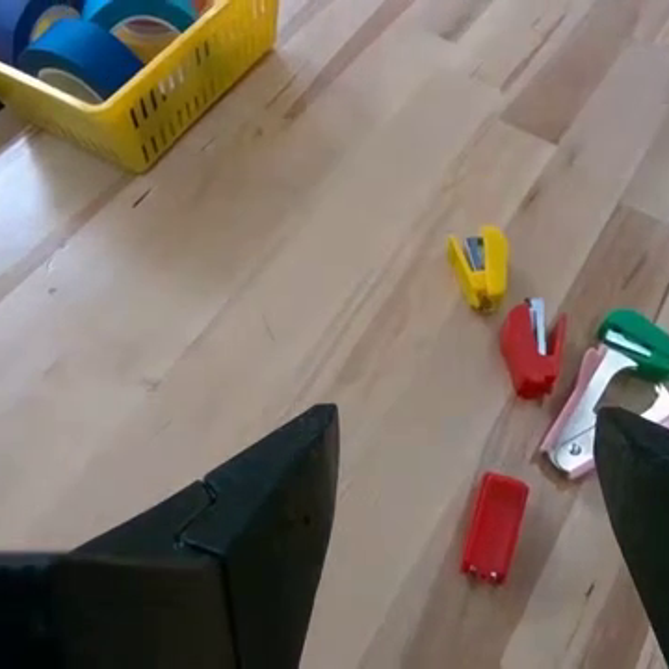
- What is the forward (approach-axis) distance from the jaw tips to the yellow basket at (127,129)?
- approx. 0.201m
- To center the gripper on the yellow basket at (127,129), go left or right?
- left
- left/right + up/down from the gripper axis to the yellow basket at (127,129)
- left 0.146m; up 0.053m
